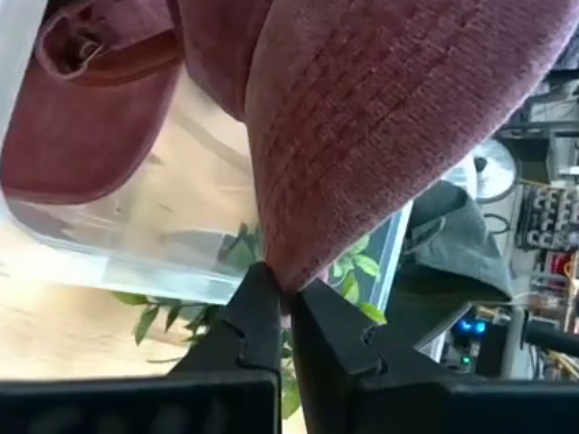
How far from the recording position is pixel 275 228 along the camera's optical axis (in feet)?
0.342

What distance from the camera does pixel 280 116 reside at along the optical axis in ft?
0.340

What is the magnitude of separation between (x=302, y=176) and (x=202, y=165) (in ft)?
0.957

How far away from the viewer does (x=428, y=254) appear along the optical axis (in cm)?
42.0

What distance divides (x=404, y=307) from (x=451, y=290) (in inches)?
1.82

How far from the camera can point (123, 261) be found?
0.491 ft

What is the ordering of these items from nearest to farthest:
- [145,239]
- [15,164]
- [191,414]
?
1. [191,414]
2. [15,164]
3. [145,239]

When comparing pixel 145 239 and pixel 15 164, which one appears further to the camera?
pixel 145 239

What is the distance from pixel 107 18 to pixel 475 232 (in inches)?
14.70

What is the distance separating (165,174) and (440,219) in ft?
0.850

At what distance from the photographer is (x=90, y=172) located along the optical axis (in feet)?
0.889

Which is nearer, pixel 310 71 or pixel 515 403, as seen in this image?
pixel 515 403

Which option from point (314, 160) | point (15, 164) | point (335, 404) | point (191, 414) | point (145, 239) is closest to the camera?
point (191, 414)

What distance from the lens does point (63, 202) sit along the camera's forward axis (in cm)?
26.4

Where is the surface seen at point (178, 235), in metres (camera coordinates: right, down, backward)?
(-0.093, 0.015, -0.363)

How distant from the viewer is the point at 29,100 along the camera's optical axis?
9.40 inches

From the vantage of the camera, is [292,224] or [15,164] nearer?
[292,224]

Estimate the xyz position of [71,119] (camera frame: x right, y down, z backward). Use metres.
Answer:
(-0.133, -0.060, -0.258)

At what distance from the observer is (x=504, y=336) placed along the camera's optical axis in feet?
3.024

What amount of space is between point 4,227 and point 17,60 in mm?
45

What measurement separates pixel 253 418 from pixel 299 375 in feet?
0.183

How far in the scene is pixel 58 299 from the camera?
0.921 feet

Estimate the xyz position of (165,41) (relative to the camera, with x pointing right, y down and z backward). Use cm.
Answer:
(-7.8, -11.0, -27.0)
